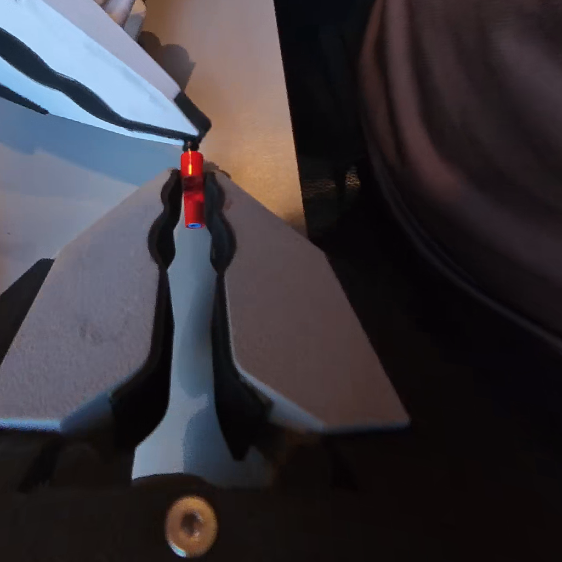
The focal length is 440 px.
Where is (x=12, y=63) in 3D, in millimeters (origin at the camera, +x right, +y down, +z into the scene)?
(-94, -76, 129)

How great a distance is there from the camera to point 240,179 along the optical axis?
0.524ft

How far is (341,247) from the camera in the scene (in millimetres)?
285

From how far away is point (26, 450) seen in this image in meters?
0.059

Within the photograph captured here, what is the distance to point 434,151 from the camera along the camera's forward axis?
0.648 feet

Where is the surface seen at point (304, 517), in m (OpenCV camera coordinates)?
(0.001, 0.026, 0.057)

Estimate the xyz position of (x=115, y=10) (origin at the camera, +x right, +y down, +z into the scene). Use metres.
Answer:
(-0.053, -0.087, 0.122)

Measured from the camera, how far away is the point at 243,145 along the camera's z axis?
0.162 metres

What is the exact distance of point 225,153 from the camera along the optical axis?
0.162 m

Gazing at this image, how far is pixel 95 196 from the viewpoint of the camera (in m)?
0.163

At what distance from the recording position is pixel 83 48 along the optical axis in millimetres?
111

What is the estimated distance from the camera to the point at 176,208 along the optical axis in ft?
0.390
